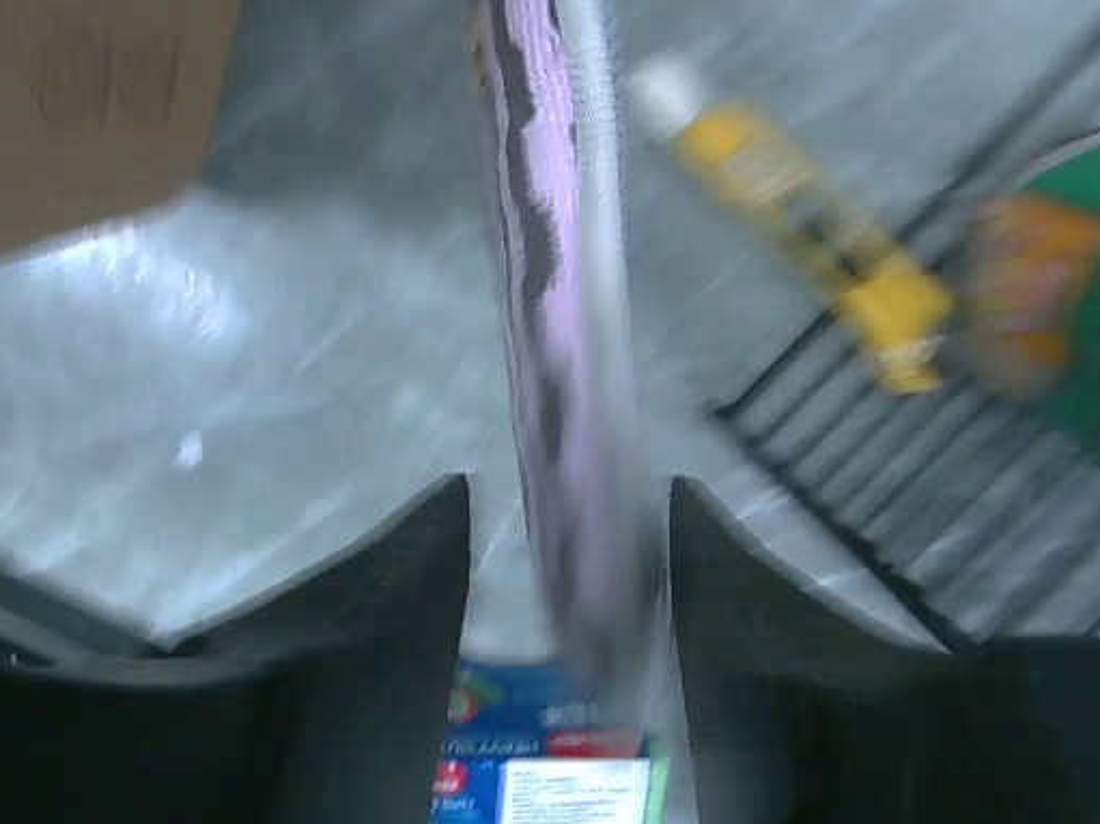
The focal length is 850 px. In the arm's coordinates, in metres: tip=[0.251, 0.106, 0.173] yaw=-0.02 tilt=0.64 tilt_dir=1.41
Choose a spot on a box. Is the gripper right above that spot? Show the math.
Box: at (545, 814)
Going straight down, the gripper lands at: (541, 330)
Offset right in the picture ~ -0.004 m
Offset up in the picture ~ -0.155 m
Picture right, in the arm's axes = (cos(yaw), sin(yaw)) = (cos(-0.02), sin(-0.02)) = (1.000, -0.020)
Picture up, in the arm's axes = (-sin(yaw), cos(yaw)) = (0.020, 1.000)
Move = offset right * picture right + offset up * picture up = -0.004 * (1.000, -0.020) + (-0.155) * (0.020, 1.000) = (-0.007, -0.155) m
New position = tip + move = (0.251, 0.106) + (-0.007, -0.155) = (0.244, -0.049) m
Distance to move = sqrt((-0.007)**2 + (-0.155)**2) = 0.155 m
Lined up (within 0.02 m)? 0.155 >= 0.02, so no
